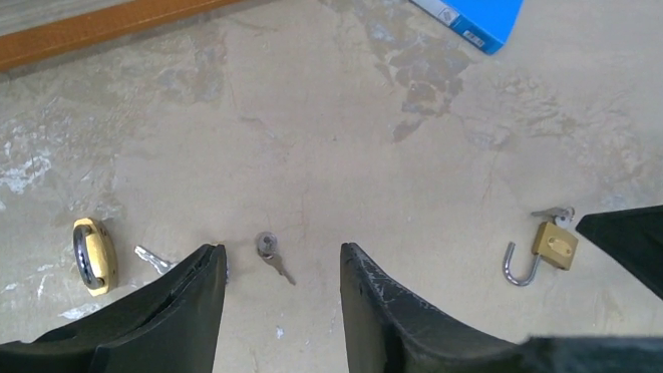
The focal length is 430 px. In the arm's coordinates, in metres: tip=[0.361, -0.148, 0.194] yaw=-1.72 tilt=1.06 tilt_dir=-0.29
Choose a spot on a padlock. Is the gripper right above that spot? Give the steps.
Padlock: pixel (556, 242)
Where the gripper would land: (231, 264)
Gap right in the picture ≈ 0.284 m
Gap up in the picture ≈ 0.021 m
Picture right, in the arm's axes = (cos(yaw), sin(yaw)) = (cos(-1.72), sin(-1.72)) = (-0.149, -0.989)
Picture up, in the arm's axes = (-sin(yaw), cos(yaw)) = (0.989, -0.149)
Move = gap right × picture right + gap up × picture up = 0.284 × (-0.149, -0.989) + 0.021 × (0.989, -0.149) = (-0.022, -0.284) m
Target = tip + move = (0.361, -0.148) + (-0.022, -0.284) = (0.339, -0.432) m
Length of the move = √((-0.022)² + (-0.284)²) = 0.285 m
Lined up (within 0.02 m)? 0.285 ≥ 0.02, so no
